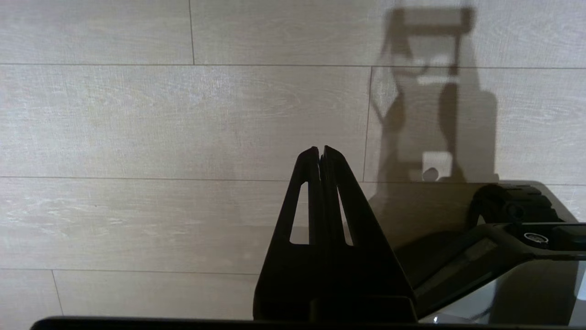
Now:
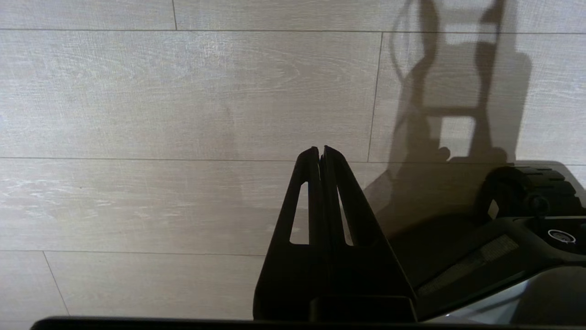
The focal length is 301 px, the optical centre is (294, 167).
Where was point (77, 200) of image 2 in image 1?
[90, 219]
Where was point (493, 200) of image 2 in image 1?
[480, 216]
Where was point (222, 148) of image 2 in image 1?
[229, 168]
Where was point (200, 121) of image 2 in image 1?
[211, 143]
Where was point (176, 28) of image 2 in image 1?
[193, 63]
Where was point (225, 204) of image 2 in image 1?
[230, 222]
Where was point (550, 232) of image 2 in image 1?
[526, 234]
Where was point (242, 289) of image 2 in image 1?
[244, 310]
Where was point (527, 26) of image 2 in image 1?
[495, 62]
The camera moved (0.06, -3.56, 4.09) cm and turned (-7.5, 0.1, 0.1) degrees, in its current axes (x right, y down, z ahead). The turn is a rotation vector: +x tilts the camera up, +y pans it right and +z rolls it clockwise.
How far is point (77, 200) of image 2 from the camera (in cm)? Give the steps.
In image 1: (90, 219)
Lens distortion: small
Corrected for the turn = (90, 219) rotated by (7.5, -0.1, -0.1) degrees = (92, 179)
Disparity in y = 179 - 200 = -21 px
Pixels from centre = 179 - 167 = 12 px
Depth = (focal length · move down - pixels from centre · move ahead) / disparity = (301 · (-3.56) - 12 · 4.09) / (-21) = (-1071.56 - 49.08) / (-21) = -1120.64 / (-21) = 53.4 cm
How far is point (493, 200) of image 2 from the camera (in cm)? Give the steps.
In image 1: (480, 216)
Lens distortion: small
Corrected for the turn = (480, 216) rotated by (7.5, -0.1, -0.1) degrees = (477, 176)
Disparity in y = 176 - 200 = -24 px
Pixels from centre = 176 - 167 = 9 px
Depth = (focal length · move down - pixels from centre · move ahead) / disparity = (301 · (-3.56) - 9 · 4.09) / (-24) = (-1071.56 - 36.81) / (-24) = -1108.37 / (-24) = 46.2 cm
